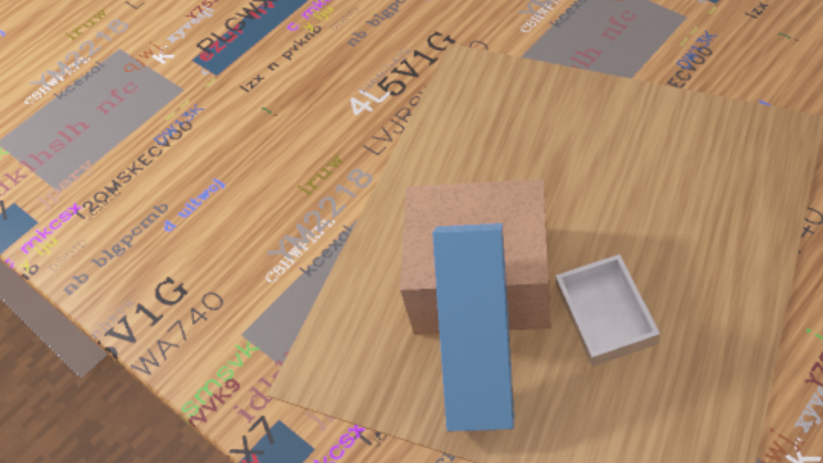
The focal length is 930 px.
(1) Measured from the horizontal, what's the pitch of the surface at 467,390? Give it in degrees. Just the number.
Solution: 44
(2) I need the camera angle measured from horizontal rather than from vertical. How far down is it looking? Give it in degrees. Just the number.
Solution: 54
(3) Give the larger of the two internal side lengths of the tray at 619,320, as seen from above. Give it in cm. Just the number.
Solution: 7
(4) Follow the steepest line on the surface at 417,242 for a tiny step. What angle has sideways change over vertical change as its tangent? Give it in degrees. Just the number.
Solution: 90
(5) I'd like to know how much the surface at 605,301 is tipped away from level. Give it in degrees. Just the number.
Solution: 0
